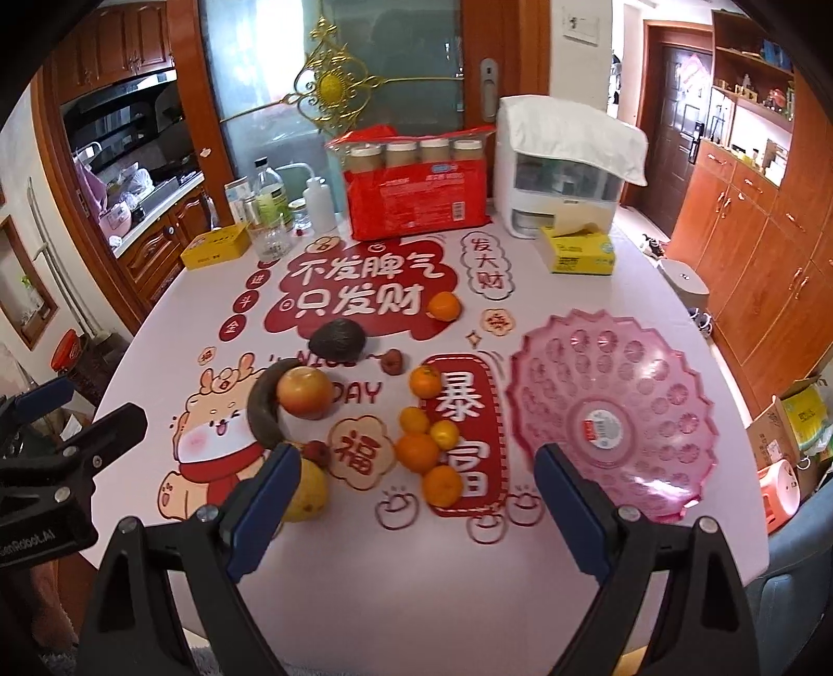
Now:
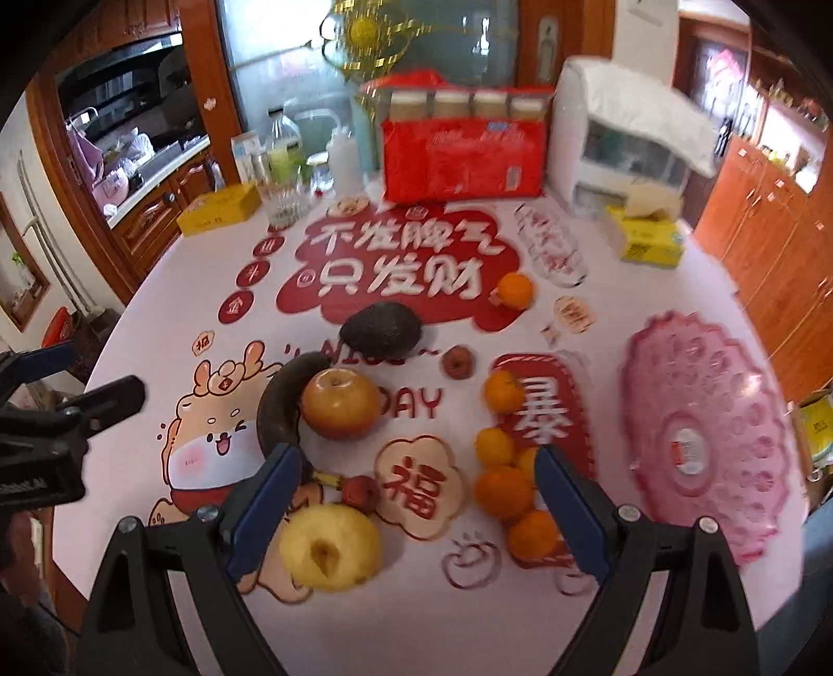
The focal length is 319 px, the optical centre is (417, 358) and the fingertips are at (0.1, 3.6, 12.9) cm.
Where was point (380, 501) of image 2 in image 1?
[331, 461]
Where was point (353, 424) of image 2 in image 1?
[312, 406]
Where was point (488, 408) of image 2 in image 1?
[413, 394]
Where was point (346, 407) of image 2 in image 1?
[306, 393]
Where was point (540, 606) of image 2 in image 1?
[453, 549]
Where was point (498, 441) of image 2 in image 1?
[416, 416]
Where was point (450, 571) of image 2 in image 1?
[381, 515]
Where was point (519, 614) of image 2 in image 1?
[436, 554]
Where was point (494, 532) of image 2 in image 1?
[414, 485]
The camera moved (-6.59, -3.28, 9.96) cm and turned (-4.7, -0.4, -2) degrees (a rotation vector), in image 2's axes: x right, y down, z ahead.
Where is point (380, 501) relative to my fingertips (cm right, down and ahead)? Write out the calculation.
In image 1: (331, 461)
Lens distortion: small
Corrected for the turn = (331, 461) rotated by (4.7, 0.4, 2) degrees = (332, 430)
Shift in y = 430 - 501 = -71 px
Pixels from centre = 430 - 358 = 72 px
Depth = (focal length × move down - pixels from centre × move ahead) / shift = (319 × (-3.28) - 72 × 9.96) / (-71) = (-1046.32 - 717.12) / (-71) = -1763.44 / (-71) = 24.8 cm
Right of the camera ≈ -3.1 cm
Down from the camera ≈ 12.1 cm
From the fingertips = (right, down, depth) - fingertips = (-3.1, 12.1, 24.8) - (0.1, 3.6, 12.9) = (-3.2, 8.5, 11.9) cm
Is that point where the fingertips would close? no
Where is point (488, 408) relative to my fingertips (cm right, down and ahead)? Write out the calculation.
In image 1: (413, 394)
Lens distortion: small
Corrected for the turn = (413, 394) rotated by (4.7, 0.4, 2) degrees = (414, 368)
Shift in x = 414 - 488 = -74 px
Pixels from centre = 414 - 417 = -3 px
Depth = (focal length × move right - pixels from centre × move ahead) / shift = (319 × (-6.59) - (-3) × 9.96) / (-74) = (-2102.21 - (-29.88)) / (-74) = -2072.33 / (-74) = 28.0 cm
Right of the camera ≈ 6.4 cm
Down from the camera ≈ 4.5 cm
From the fingertips = (right, down, depth) - fingertips = (6.4, 4.5, 28.0) - (0.1, 3.6, 12.9) = (6.3, 0.9, 15.1) cm
Is that point where the fingertips would close? no
